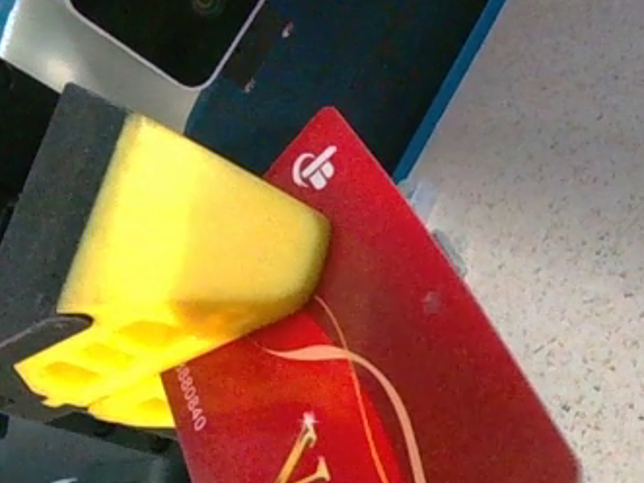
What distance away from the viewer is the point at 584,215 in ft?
1.283

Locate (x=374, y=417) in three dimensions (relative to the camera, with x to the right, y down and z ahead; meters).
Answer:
(0.007, 0.022, 0.093)

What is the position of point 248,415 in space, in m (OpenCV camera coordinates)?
(-0.011, 0.025, 0.110)

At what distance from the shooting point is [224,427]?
0.112 meters

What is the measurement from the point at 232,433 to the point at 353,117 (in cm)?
59.6

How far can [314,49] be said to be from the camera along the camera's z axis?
2.199ft

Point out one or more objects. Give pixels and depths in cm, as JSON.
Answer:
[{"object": "red card", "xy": [382, 435], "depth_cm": 9.2}]

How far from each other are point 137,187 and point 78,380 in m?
0.038

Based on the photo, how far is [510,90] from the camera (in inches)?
21.30

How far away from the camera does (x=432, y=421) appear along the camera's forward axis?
8.7cm

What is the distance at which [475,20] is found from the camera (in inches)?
27.62

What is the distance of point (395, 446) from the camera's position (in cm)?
8.9

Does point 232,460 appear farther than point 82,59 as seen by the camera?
No

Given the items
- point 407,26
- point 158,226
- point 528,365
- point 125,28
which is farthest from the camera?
point 407,26

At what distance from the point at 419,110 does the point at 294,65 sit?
0.122m

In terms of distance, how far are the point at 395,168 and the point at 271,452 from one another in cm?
61.2

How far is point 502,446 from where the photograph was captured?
7.9 centimetres

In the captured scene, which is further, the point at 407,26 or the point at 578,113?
the point at 407,26
